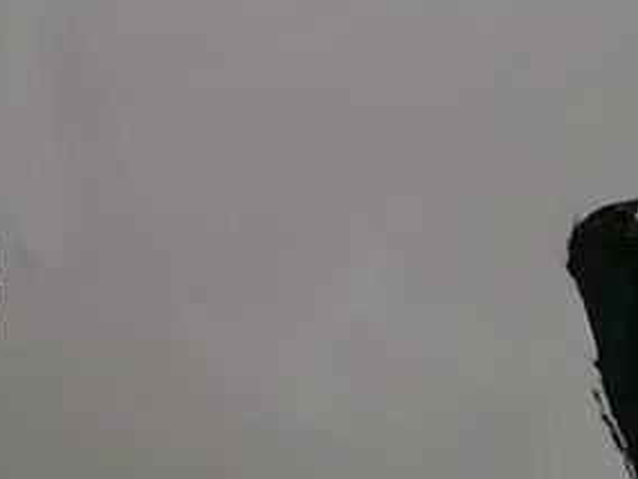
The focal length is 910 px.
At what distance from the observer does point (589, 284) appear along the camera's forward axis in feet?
0.346

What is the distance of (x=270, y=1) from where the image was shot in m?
0.320

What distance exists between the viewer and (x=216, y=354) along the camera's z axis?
421mm

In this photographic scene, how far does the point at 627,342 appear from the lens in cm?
9.6

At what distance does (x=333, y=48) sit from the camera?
316 millimetres

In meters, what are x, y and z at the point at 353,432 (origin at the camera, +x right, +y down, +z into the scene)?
(0.013, 0.079, 0.391)

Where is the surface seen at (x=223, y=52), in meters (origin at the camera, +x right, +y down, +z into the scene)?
(-0.036, -0.071, 0.342)

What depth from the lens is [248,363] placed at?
16.25 inches

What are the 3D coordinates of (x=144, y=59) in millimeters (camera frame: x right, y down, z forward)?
(-71, -74, 364)

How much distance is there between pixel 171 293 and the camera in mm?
420

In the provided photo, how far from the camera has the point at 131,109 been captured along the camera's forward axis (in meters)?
0.380

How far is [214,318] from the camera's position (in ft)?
1.350
